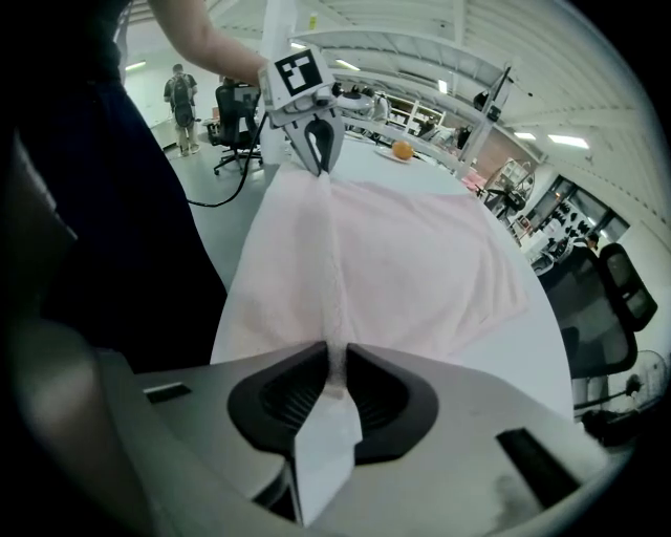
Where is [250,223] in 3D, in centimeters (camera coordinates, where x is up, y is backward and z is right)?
(33.4, -123.3, -73.9)

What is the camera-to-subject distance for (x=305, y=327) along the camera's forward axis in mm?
128

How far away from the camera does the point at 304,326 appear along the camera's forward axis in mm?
128

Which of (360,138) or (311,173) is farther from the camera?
(360,138)

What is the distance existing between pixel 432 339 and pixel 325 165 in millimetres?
295

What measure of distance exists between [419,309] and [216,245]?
138.6 centimetres

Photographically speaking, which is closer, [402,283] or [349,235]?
[402,283]

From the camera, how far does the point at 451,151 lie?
1224 millimetres

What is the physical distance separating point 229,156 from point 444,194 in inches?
95.66

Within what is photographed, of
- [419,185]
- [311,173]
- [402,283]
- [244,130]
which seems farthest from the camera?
[244,130]

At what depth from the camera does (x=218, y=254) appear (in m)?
1.026

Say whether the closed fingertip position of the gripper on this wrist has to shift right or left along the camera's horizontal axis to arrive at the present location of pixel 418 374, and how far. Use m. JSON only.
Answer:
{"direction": "right", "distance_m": 0.044}

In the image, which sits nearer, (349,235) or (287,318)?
(287,318)

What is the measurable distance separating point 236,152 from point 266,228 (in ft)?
7.289

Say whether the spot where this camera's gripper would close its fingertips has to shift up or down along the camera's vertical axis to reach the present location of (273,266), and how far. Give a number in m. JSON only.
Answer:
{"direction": "up", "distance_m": 0.049}

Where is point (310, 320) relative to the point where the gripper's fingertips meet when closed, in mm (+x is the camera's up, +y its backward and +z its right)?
(3, -24, -15)

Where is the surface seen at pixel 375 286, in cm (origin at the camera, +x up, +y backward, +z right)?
(-2.4, -15.5, 4.0)

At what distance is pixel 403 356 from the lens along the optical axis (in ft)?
0.259

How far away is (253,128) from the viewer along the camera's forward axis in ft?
4.340

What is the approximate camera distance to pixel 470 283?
18.1cm

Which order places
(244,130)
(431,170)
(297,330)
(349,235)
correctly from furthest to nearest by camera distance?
(244,130) → (431,170) → (349,235) → (297,330)

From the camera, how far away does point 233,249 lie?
1.071 m

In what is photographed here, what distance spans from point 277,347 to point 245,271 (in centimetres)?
7.9

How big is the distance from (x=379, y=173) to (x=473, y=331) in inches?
15.04

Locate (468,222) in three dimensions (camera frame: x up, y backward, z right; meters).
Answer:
(0.091, -0.290, 0.299)

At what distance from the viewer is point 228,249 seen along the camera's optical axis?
1065 millimetres

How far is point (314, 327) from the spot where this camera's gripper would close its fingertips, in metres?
0.024
